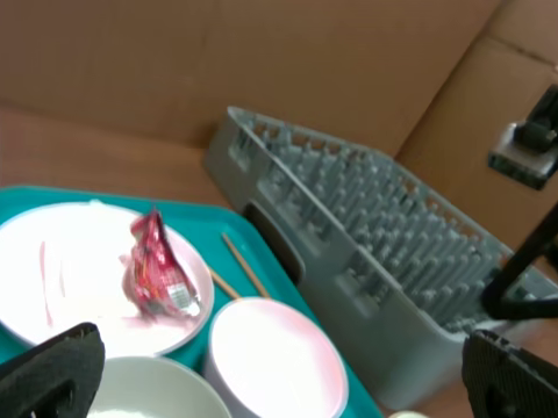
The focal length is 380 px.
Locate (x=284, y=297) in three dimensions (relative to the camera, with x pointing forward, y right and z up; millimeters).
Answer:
(443, 6, -104)

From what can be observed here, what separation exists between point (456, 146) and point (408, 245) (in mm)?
489

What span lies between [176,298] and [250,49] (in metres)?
0.461

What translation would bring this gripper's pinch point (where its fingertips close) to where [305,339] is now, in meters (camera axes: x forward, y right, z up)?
(0.255, 0.024, -0.088)

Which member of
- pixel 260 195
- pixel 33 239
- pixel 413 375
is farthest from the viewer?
pixel 260 195

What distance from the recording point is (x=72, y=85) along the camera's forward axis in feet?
1.764

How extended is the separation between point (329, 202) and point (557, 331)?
0.569 meters

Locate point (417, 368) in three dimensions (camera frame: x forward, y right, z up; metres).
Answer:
(0.362, 0.135, -0.155)

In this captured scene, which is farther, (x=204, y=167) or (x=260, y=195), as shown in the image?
(x=204, y=167)

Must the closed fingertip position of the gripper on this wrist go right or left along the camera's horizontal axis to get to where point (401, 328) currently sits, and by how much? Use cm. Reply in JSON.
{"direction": "right", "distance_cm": 12.1}

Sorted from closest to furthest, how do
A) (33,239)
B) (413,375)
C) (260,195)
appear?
(33,239)
(413,375)
(260,195)

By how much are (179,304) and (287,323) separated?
10.1 centimetres

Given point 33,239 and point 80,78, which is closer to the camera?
point 33,239

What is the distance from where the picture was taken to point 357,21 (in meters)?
0.712

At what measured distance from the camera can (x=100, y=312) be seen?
0.972 feet

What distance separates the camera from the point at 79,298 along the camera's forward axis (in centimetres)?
30.1

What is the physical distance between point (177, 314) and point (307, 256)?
7.44 inches

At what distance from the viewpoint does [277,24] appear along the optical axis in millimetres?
635

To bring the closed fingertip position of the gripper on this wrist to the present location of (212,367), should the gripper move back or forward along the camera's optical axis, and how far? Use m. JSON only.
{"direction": "forward", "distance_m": 0.174}

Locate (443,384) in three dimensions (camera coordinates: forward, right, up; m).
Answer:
(0.416, 0.184, -0.197)

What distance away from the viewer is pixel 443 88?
101.7 centimetres

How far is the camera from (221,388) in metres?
0.259

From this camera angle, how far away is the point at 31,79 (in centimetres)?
50.9

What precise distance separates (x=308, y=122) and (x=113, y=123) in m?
0.389

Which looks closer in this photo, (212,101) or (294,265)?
(294,265)

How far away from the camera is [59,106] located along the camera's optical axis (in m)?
0.545

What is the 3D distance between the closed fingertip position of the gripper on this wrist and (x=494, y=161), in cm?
22.9
